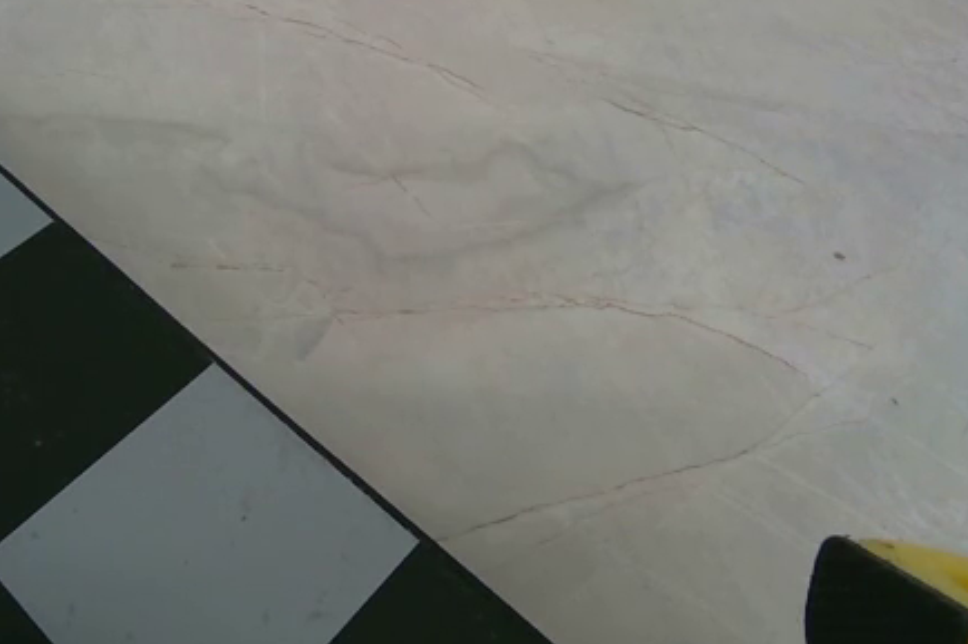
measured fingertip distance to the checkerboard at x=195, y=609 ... 3 centimeters
